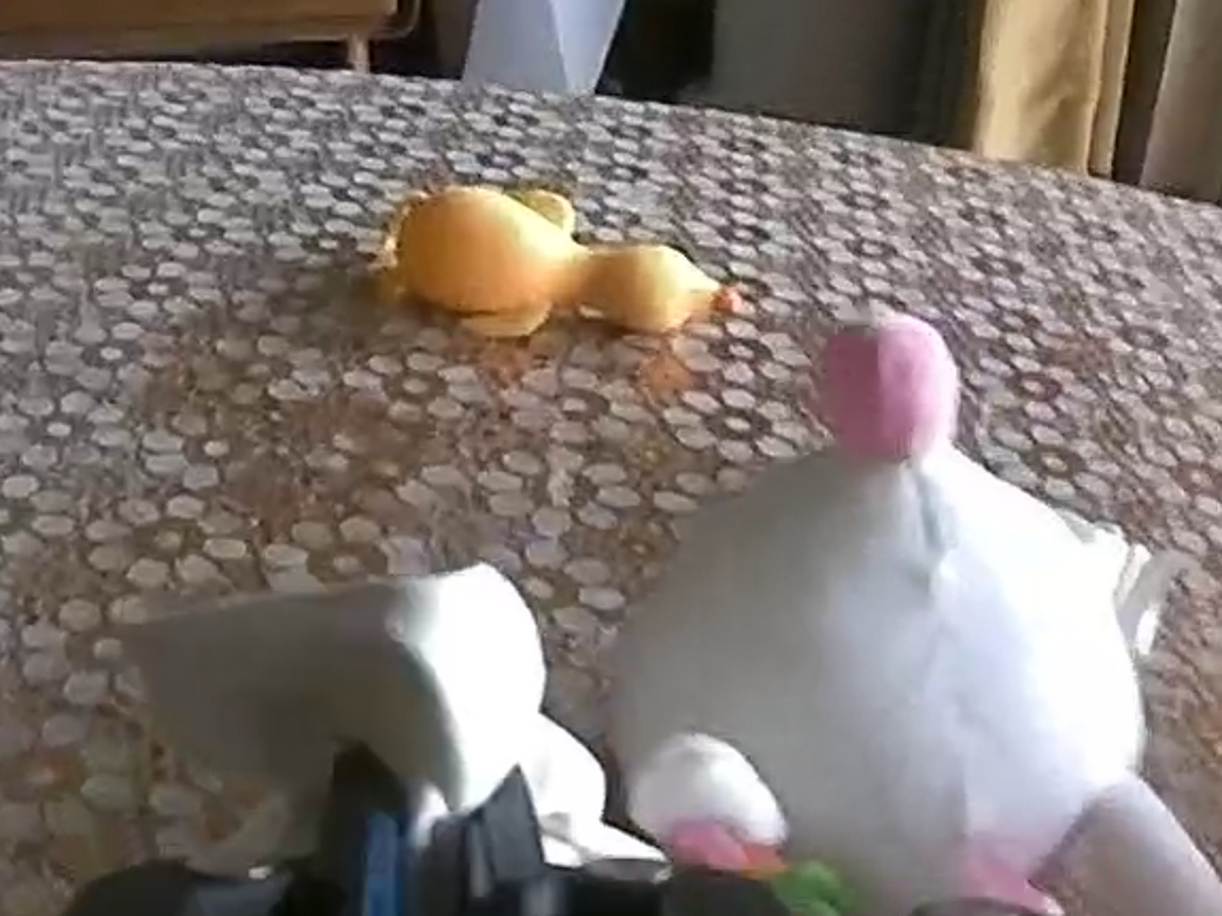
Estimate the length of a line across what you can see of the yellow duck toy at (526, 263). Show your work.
Physical span ≈ 10.8 cm
Edge pixels: (377, 254), (708, 276)
Span in the image = √((708 - 377)² + (276 - 254)²) = 332 px
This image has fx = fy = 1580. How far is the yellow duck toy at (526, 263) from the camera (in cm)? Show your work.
Distance from the camera = focal length × physical span / span in the image = 1580 × 10.8 / 332 = 51.4 cm
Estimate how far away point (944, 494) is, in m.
0.273
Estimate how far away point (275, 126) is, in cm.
64.8
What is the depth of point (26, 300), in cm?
51.3
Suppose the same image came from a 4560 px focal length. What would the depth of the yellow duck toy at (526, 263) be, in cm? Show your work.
Distance from the camera = focal length × physical span / span in the image = 4560 × 10.8 / 332 = 148.3 cm
